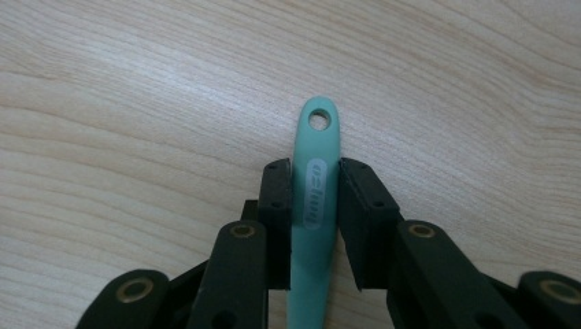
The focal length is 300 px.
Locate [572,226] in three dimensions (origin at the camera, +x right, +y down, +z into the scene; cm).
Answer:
(10.5, 2.3, 11.0)

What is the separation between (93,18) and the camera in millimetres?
116

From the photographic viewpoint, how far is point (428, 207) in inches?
4.41

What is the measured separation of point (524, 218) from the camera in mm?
111

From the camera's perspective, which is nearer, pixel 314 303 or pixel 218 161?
pixel 314 303

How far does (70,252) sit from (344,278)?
10.7 cm

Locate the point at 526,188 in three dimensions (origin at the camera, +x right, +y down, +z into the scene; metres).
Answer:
(0.089, 0.009, 0.111)

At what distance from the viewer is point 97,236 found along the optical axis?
0.379ft

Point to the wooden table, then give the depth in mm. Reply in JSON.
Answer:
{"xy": [136, 103], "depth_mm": 116}

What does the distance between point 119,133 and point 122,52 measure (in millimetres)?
32

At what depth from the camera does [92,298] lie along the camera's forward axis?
0.116 meters

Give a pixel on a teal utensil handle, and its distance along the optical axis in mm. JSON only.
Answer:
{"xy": [315, 178], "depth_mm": 91}

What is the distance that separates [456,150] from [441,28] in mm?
47

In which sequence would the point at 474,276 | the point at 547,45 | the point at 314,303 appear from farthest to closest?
the point at 547,45 > the point at 314,303 > the point at 474,276

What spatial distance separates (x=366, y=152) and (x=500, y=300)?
7.0 cm

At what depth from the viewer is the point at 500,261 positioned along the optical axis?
0.364 feet

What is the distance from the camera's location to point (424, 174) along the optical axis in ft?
0.368

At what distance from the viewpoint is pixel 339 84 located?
113mm

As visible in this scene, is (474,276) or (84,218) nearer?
(474,276)
